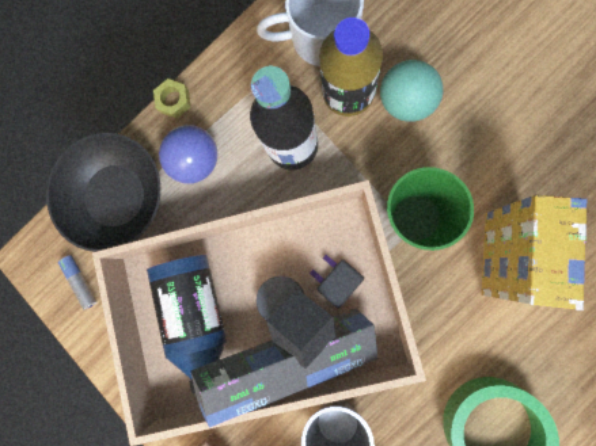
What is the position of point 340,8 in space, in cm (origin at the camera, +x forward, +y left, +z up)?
(69.3, -5.0, 25.5)

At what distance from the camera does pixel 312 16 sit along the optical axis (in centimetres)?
69.4

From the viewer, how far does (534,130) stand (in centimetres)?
67.1

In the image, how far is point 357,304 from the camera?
2.180ft

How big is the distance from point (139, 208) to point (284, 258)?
183 millimetres

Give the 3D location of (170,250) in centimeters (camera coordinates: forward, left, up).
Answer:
(68.3, 14.9, -3.2)

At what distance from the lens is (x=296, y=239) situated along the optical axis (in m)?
0.67

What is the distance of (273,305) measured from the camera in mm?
645

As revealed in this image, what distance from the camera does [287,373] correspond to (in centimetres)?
58.6

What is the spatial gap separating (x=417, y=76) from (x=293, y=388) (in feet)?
1.12

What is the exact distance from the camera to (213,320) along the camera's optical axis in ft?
2.04

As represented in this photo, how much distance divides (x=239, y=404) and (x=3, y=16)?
55.45 inches

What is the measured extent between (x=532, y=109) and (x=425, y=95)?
0.453ft

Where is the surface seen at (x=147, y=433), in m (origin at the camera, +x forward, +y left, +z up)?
(0.607, 0.155, -0.215)

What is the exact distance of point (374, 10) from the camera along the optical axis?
694mm

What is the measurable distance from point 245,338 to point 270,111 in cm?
29.2

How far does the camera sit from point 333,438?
0.66 meters
